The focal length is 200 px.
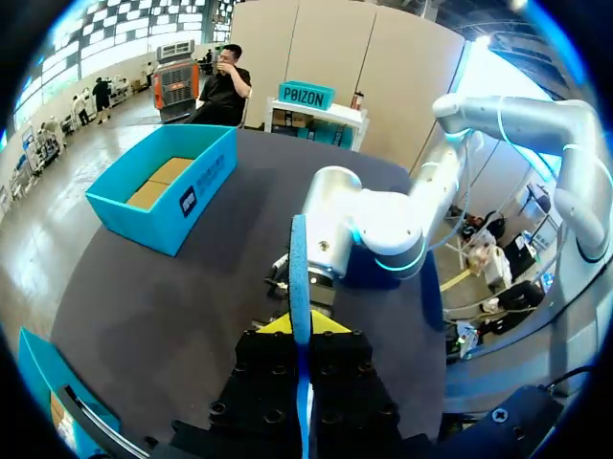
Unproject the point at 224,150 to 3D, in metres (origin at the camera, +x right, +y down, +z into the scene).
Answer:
(-0.219, -0.228, 0.487)

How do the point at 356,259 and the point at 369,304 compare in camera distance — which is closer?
the point at 369,304

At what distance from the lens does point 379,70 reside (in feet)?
4.106

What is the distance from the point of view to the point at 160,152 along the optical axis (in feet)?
1.727

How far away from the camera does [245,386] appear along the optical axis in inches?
2.32

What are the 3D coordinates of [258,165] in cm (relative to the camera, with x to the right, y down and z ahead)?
(-15.4, -22.5, 62.6)

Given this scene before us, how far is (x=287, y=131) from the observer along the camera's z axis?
151.9 centimetres

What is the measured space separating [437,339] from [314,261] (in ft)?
1.185

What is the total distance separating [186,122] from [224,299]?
1.520 metres

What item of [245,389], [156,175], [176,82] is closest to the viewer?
[245,389]

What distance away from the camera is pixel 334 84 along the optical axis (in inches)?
59.65

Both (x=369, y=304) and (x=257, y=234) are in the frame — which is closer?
(x=369, y=304)

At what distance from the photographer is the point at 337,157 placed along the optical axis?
749 millimetres

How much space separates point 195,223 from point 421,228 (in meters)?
0.475

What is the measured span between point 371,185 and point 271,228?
39.1cm

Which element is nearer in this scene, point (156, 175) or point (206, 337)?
point (206, 337)

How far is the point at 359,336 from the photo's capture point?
0.085 metres

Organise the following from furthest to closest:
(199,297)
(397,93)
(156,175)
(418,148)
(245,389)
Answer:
1. (418,148)
2. (397,93)
3. (156,175)
4. (199,297)
5. (245,389)

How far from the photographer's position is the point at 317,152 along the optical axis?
2.438 ft

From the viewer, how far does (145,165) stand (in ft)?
1.556

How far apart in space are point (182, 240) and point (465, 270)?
2.204 m

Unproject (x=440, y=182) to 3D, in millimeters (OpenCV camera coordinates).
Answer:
(266, -103, 325)

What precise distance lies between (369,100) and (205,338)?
202.3 cm
